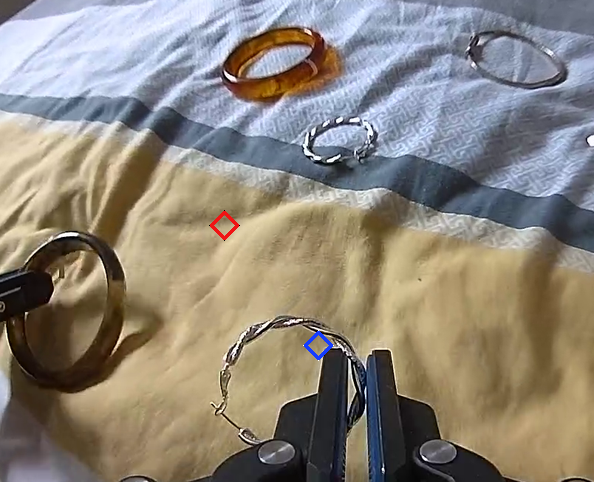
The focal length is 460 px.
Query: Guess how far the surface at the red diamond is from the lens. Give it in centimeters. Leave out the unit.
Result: 22.7
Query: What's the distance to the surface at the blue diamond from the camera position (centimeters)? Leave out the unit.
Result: 17.2
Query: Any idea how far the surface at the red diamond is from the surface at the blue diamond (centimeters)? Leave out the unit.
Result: 8.5
